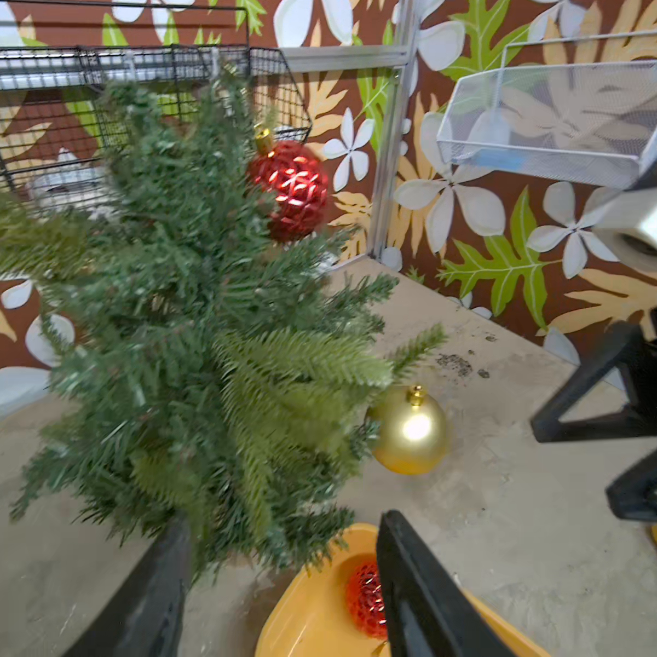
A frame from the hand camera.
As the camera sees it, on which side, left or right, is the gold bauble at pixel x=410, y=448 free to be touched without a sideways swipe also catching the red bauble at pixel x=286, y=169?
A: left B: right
B
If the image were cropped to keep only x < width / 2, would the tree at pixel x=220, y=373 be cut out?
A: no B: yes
A
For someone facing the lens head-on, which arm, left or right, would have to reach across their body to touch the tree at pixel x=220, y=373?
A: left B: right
A
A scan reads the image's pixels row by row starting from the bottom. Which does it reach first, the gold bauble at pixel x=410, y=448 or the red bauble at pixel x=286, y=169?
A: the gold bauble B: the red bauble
A
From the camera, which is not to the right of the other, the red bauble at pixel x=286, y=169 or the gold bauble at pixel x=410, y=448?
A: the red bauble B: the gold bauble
A
